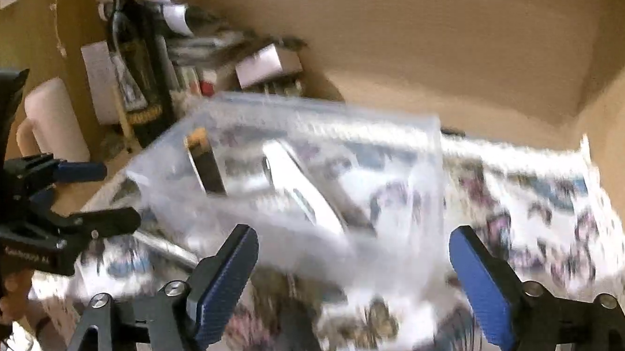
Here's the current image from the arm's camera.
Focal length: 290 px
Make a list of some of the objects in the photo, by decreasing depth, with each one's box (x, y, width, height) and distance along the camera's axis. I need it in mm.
1. small white box: [236, 44, 66, 45]; 356 mm
2. clear plastic bin: [127, 93, 320, 202]; 317 mm

